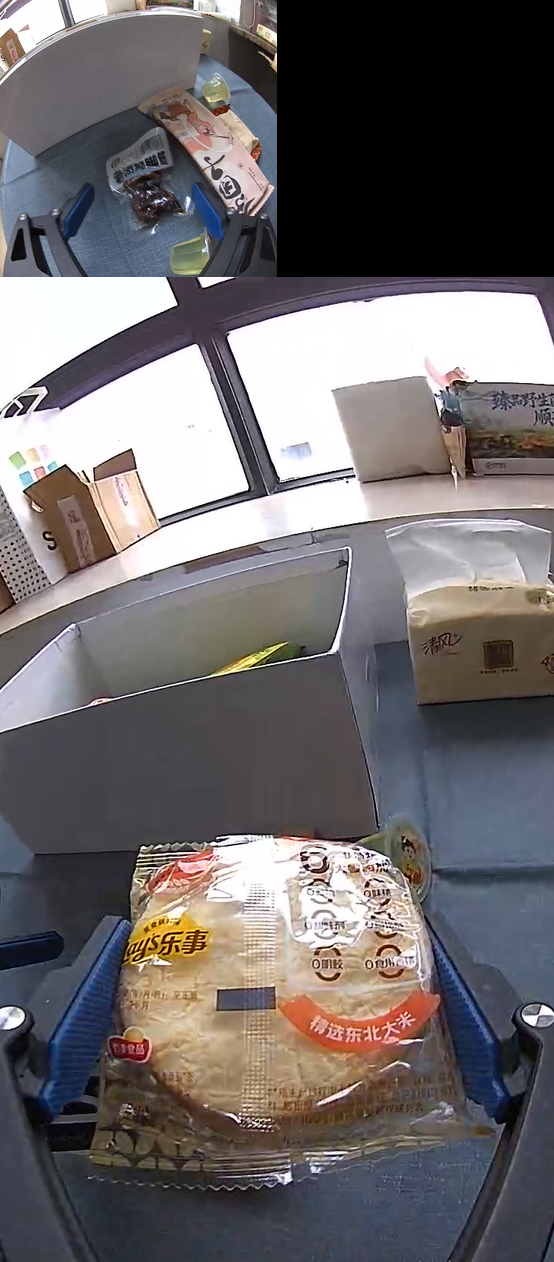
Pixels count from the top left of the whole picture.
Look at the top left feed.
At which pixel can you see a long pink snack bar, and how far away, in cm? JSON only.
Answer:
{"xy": [208, 147], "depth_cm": 11.0}

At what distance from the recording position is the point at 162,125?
138 millimetres

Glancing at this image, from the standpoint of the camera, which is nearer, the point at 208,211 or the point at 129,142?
the point at 208,211

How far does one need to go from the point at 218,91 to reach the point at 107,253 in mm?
238

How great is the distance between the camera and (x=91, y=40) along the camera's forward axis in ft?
0.289

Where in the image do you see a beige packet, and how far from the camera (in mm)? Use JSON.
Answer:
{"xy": [240, 130], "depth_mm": 120}

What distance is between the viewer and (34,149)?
0.149 meters

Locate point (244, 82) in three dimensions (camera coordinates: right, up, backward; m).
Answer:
(0.234, 0.132, -0.202)

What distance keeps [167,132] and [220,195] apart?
3.58 inches

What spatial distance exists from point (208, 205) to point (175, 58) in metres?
0.160

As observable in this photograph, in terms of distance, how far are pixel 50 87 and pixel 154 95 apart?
0.423ft

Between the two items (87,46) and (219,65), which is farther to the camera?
(219,65)

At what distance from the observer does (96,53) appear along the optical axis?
10.1 centimetres

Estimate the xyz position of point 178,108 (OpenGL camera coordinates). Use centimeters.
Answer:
(4.6, 3.5, -14.2)

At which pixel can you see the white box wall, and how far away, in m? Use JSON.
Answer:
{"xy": [95, 85], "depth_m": 0.128}

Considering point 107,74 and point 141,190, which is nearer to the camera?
point 141,190

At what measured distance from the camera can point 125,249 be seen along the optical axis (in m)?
0.088

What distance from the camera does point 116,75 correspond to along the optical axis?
0.130 meters

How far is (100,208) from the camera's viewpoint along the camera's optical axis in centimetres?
11.3

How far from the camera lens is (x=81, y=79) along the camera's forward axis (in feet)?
0.378
